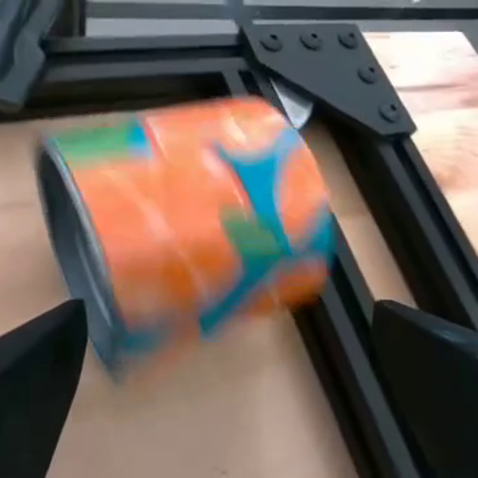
**The gripper must shift which way to line up with the orange can at <186, 201>, left or right?
Options: left | right**
left

**in gripper-cam coordinates, is the orange can at <186, 201> an up move or a down move?
Options: down | up**
up

